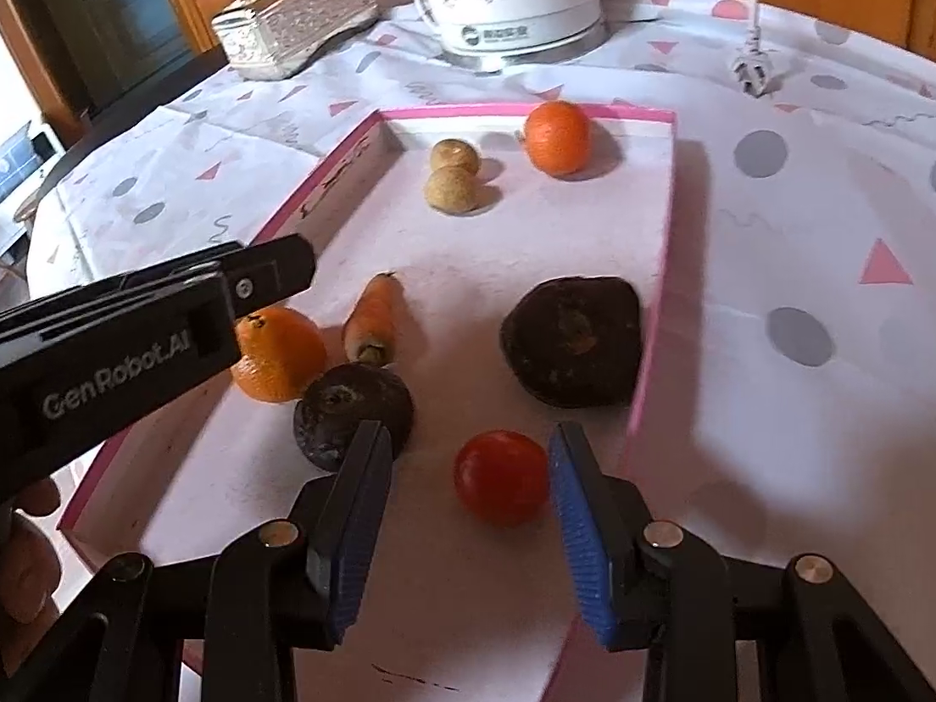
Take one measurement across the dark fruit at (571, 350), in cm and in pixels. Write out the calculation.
True size: about 4.4 cm
Edges: (571, 277), (571, 408)
Size in the image = 408 - 277 = 131 px
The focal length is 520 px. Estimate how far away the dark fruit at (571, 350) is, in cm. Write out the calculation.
Depth = focal length * true size / size in the image = 520 * 4.4 / 131 = 17.5 cm
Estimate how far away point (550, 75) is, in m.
0.336
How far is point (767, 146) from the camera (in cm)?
24.2
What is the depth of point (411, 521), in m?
0.159
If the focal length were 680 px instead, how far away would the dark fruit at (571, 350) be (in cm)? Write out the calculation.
Depth = focal length * true size / size in the image = 680 * 4.4 / 131 = 22.8 cm
